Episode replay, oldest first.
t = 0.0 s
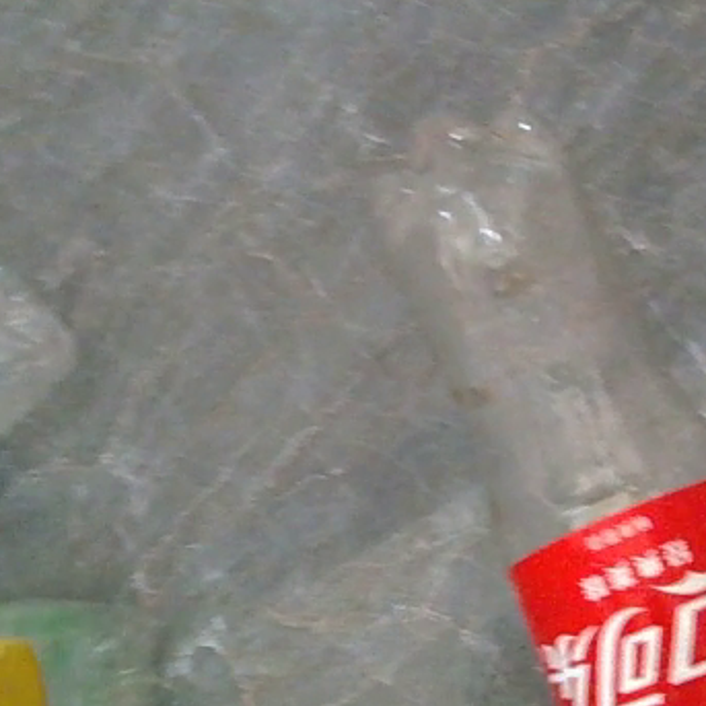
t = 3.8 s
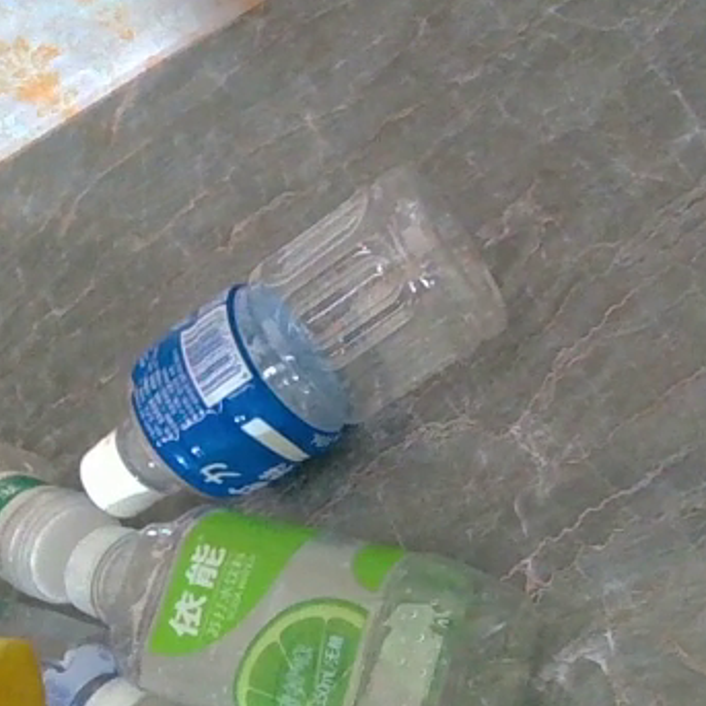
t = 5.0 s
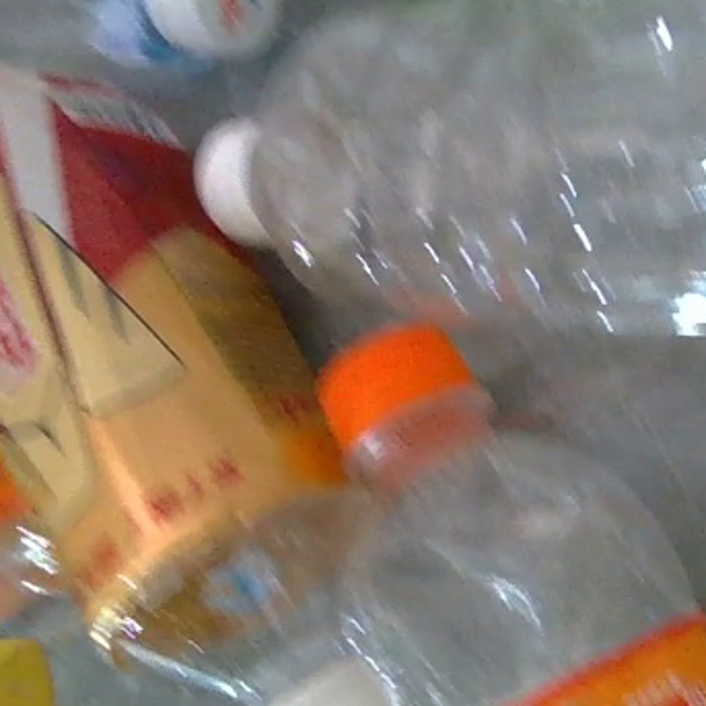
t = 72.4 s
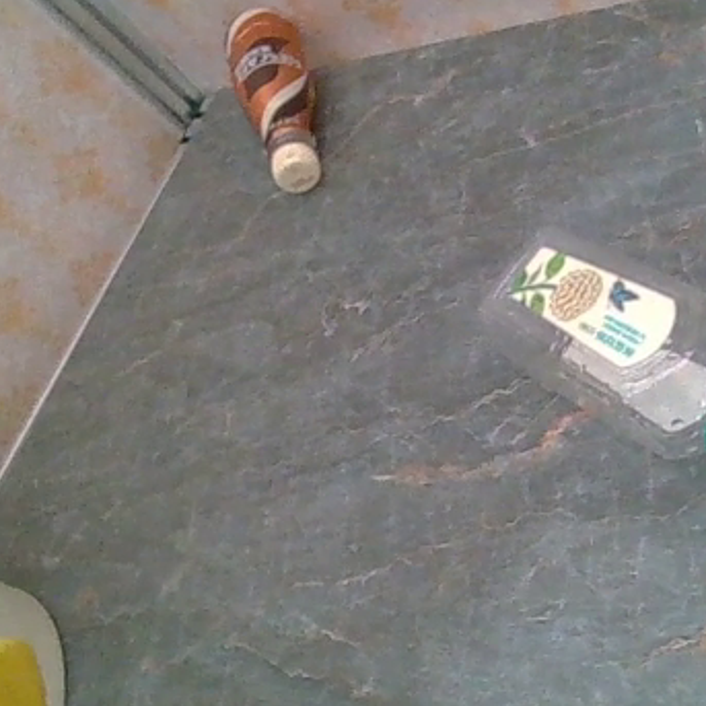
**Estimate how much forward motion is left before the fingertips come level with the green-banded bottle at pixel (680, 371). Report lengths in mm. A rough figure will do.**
189 mm

